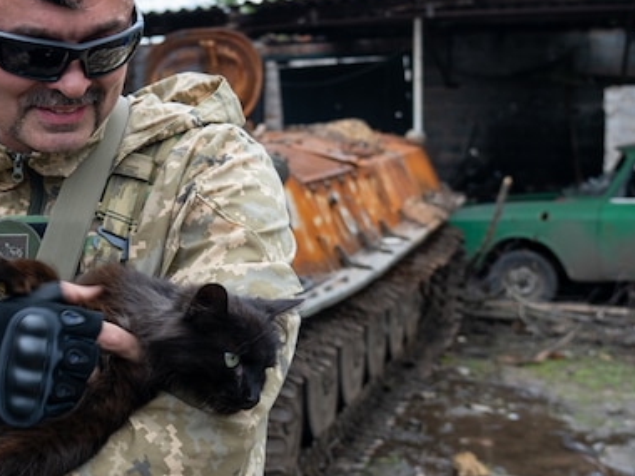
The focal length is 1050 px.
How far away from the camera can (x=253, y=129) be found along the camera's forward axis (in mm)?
8078

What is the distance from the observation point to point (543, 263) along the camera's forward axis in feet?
35.8

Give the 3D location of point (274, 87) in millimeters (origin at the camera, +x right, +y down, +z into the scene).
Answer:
(-593, -2054, 14489)

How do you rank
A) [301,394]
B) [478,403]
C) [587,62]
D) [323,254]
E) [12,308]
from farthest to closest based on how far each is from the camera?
[587,62]
[478,403]
[323,254]
[301,394]
[12,308]

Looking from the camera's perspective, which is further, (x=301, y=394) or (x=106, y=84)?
(x=301, y=394)

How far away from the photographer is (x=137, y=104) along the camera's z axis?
1.70m

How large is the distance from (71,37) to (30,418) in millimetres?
553

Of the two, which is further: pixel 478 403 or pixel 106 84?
pixel 478 403

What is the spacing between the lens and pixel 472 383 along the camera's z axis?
8410 mm

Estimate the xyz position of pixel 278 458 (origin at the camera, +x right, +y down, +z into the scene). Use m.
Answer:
(-0.18, 0.99, 4.74)

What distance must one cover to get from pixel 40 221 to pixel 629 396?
708cm

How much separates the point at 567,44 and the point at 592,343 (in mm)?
5128

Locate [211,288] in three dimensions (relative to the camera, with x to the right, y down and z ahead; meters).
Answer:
(-0.13, 0.06, 1.28)

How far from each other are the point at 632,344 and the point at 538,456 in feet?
10.9

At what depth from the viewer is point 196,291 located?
131cm

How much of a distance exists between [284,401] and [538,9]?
754cm

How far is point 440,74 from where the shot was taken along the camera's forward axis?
13.8 meters

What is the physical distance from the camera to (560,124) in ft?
45.4

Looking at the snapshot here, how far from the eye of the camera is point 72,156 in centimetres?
161

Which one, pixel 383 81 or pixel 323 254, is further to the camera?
pixel 383 81

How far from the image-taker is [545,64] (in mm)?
13632

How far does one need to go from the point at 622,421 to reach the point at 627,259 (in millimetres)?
3521

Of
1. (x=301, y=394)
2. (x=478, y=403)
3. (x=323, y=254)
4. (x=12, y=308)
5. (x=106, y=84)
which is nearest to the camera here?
(x=12, y=308)
